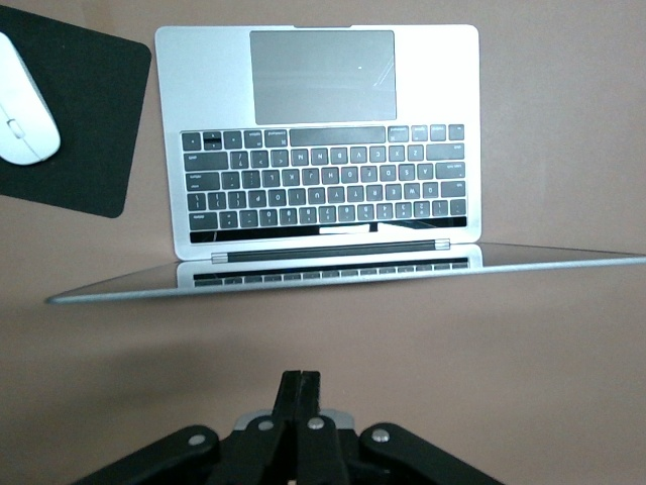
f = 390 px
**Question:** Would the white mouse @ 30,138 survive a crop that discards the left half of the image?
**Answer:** No.

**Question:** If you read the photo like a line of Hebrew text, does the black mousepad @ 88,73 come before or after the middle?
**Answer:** After.

